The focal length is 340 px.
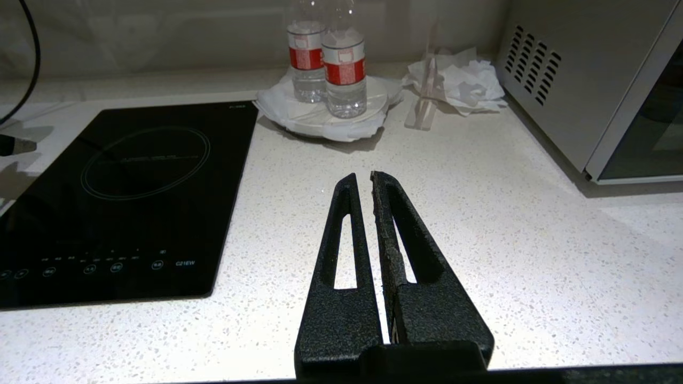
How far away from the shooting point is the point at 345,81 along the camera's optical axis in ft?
1.659

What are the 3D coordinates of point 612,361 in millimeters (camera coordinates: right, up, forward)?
(232, -145, 293)

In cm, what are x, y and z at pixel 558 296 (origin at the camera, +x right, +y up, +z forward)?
(21.5, -10.4, 33.9)

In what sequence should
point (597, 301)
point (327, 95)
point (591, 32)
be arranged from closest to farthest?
point (597, 301) → point (591, 32) → point (327, 95)

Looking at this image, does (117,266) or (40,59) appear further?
(40,59)

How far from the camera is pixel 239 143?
54.8 centimetres

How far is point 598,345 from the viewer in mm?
303

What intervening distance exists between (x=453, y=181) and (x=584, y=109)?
0.181 m

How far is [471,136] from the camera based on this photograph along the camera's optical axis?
546 mm

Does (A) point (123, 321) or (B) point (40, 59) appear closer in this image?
(A) point (123, 321)

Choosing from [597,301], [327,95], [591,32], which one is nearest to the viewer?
[597,301]

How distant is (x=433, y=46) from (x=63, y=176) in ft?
2.172

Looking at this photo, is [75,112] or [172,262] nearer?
[172,262]

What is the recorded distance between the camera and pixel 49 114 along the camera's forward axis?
2.125 feet

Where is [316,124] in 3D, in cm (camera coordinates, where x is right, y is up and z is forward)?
(-3.8, 10.5, 53.6)

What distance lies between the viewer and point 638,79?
0.355m

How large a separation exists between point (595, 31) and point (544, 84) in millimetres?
103

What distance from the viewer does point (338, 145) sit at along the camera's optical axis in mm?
539

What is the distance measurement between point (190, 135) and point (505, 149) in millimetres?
496

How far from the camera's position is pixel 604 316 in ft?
1.060

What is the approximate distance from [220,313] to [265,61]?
504mm

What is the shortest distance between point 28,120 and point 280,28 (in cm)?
49.3

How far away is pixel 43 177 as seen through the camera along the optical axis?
50.2 centimetres
